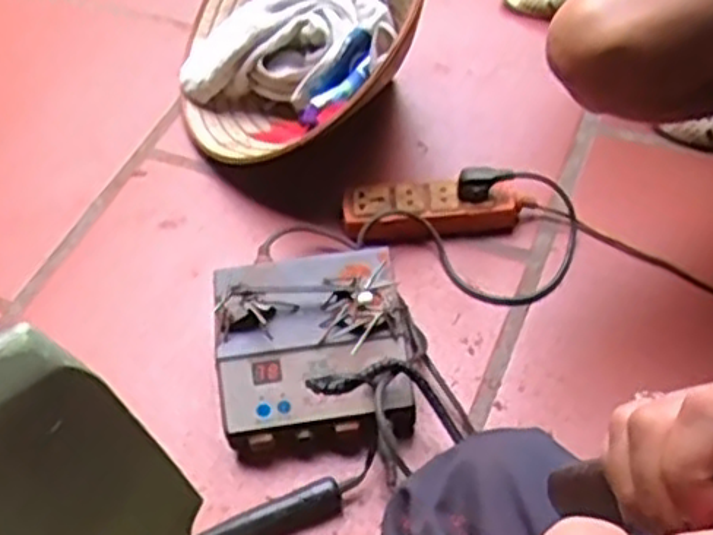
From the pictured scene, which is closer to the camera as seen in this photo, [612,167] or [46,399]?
[46,399]

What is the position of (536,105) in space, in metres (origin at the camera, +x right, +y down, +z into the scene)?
(0.216, -0.193, 1.032)

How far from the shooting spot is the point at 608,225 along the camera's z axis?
1.090m

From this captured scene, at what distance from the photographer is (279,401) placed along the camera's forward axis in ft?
2.584

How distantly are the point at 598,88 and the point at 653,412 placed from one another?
463 mm

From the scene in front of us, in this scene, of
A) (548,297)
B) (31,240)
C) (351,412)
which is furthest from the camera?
(31,240)

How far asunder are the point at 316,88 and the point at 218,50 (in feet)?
0.414

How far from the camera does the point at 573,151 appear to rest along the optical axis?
3.380 feet

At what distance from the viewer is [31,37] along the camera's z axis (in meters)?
1.201

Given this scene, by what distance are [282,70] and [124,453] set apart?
716 millimetres

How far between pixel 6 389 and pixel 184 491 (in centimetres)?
12.0

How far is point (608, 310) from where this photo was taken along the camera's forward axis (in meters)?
0.867

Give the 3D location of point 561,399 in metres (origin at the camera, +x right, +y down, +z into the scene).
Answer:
(0.194, 0.125, 0.817)

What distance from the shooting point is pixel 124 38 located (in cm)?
118.2

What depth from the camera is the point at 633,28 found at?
65.5 centimetres

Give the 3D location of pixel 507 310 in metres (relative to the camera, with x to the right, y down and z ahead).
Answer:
(0.155, 0.044, 0.885)

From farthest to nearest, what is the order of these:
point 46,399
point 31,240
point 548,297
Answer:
point 31,240 → point 548,297 → point 46,399

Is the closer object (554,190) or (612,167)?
(554,190)

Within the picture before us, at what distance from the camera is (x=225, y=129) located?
40.97 inches

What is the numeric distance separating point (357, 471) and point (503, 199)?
0.330 metres

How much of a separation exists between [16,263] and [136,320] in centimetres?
15.7

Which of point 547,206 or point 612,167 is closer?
point 547,206

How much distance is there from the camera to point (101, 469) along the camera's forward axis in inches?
14.82
